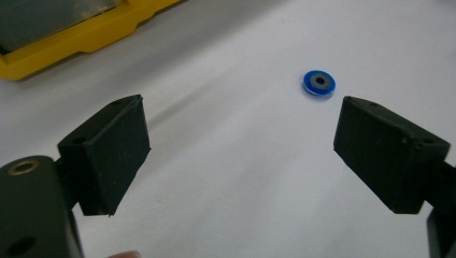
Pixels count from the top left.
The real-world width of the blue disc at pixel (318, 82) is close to 2.9 centimetres.
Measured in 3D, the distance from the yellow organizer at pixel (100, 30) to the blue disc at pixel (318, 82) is 21.6 centimetres.
